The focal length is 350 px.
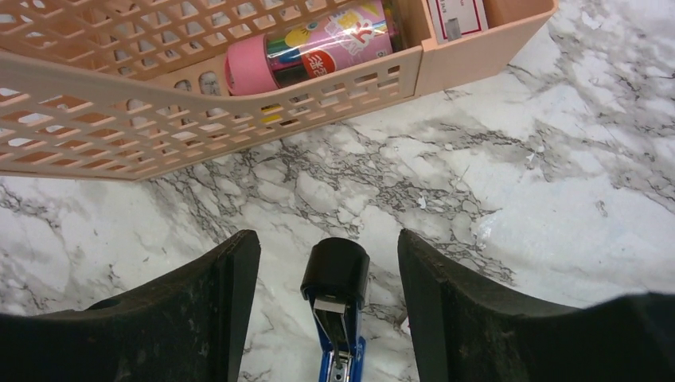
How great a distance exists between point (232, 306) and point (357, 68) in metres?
0.137

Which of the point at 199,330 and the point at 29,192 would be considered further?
the point at 29,192

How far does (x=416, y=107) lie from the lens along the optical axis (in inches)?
10.54

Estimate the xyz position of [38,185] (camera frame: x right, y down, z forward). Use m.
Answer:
(-0.280, -0.007, 0.317)

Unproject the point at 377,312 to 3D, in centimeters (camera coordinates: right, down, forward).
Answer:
(3.0, 9.4, 27.1)

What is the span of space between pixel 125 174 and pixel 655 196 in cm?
39.7

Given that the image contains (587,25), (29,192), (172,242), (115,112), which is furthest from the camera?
(29,192)

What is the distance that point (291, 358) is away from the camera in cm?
28.1

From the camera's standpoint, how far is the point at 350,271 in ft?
0.467

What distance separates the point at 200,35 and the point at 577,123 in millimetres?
285

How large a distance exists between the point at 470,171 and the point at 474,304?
0.688 feet

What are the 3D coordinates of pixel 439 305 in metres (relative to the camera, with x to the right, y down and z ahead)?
(0.024, 0.027, 0.082)

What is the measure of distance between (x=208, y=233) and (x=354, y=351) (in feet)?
0.512

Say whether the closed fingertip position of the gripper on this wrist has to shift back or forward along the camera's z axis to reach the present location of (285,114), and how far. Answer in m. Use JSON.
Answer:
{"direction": "forward", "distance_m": 0.085}

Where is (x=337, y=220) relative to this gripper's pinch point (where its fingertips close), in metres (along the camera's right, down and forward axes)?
(0.004, 0.003, 0.127)

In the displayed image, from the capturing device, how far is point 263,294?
11.22 inches

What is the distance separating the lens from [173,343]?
7.1cm

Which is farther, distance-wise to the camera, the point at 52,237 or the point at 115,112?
the point at 52,237

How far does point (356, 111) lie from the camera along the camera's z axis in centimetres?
26.4

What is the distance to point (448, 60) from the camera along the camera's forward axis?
203 mm

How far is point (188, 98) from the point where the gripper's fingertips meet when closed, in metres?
0.097

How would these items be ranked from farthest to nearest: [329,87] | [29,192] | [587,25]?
[29,192] > [587,25] > [329,87]

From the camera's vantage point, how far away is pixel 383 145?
0.890 ft

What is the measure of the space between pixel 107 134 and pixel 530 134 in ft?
0.929

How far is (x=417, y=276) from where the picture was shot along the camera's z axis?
104 mm

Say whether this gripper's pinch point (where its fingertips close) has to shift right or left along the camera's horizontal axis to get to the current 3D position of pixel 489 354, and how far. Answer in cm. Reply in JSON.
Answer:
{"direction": "right", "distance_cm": 2.9}

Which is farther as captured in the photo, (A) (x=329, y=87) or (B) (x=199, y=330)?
(A) (x=329, y=87)
